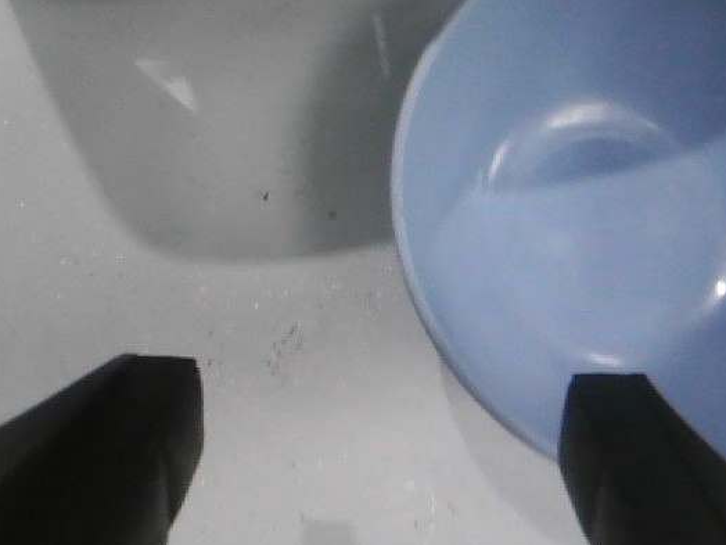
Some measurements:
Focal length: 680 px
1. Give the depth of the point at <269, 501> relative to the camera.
Looks like 20.8 cm.
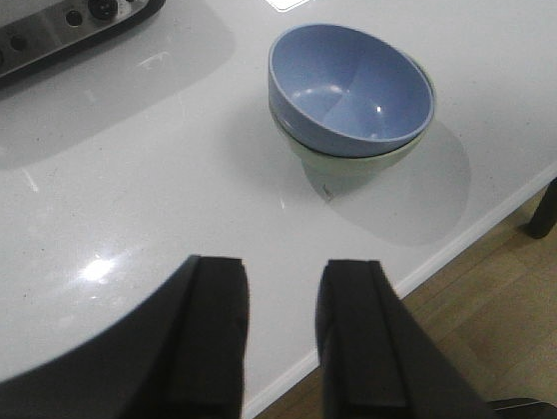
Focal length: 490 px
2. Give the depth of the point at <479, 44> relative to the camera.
Looks like 49.1 cm.
